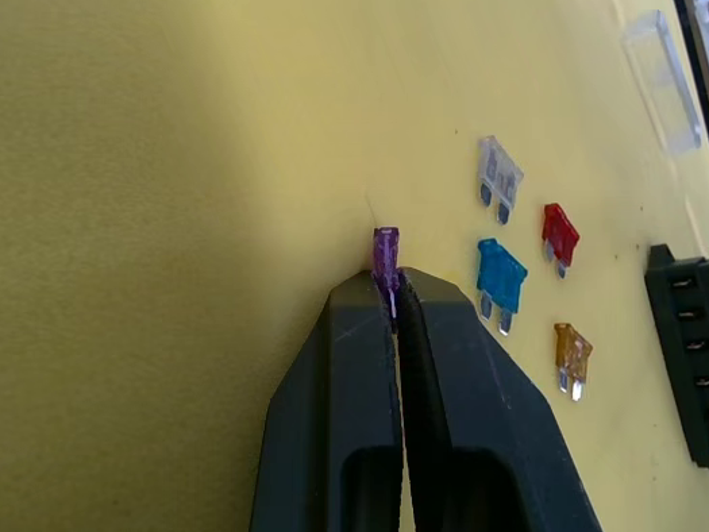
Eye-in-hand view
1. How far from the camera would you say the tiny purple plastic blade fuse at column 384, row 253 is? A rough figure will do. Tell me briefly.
The depth is 10 cm.
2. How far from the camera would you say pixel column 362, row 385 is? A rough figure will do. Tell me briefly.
The depth is 7 cm.
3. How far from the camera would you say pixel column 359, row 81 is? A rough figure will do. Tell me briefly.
The depth is 11 cm.
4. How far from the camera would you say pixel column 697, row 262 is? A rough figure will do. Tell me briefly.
The depth is 27 cm.
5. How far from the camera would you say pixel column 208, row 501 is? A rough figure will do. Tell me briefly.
The depth is 7 cm.
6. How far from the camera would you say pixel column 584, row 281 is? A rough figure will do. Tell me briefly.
The depth is 20 cm.
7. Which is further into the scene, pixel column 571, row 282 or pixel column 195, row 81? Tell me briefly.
Pixel column 571, row 282.
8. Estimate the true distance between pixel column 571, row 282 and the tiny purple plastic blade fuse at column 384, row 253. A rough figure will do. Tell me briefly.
It comes to 12 cm.
